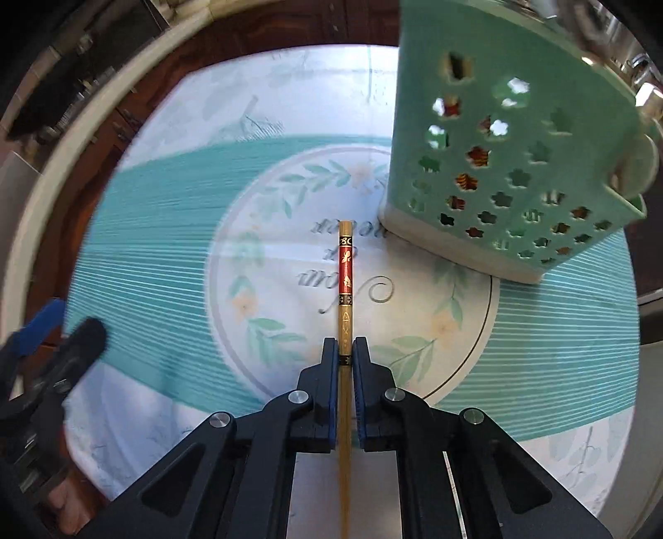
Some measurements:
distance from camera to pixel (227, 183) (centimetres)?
Roughly 15.6 centimetres.
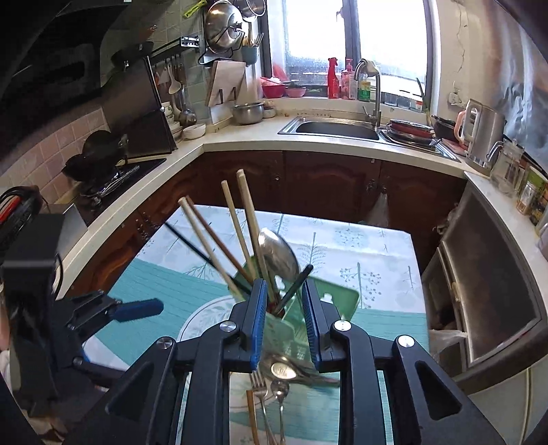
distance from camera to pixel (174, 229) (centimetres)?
Roughly 55.3 centimetres.
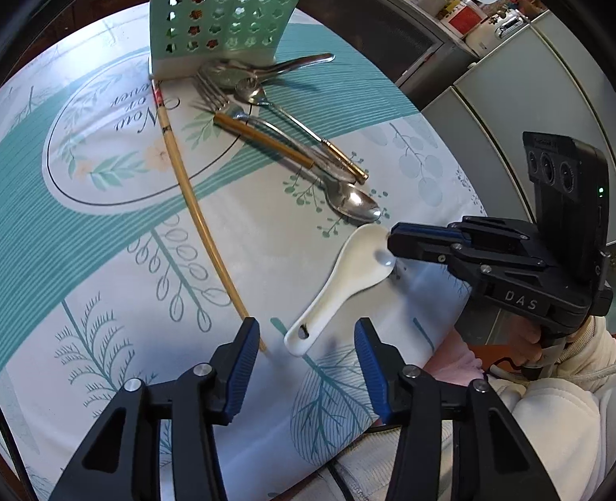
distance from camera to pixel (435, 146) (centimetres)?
Roughly 28.5 centimetres.
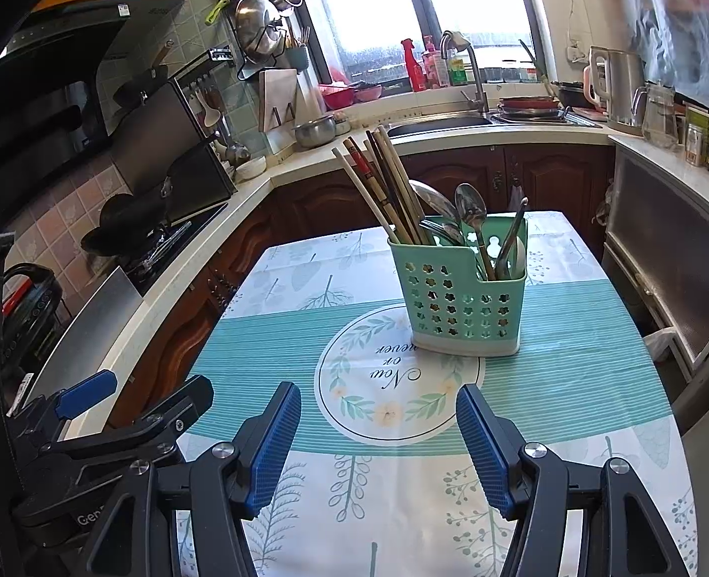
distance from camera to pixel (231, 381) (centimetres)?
Roughly 29.7 centimetres.
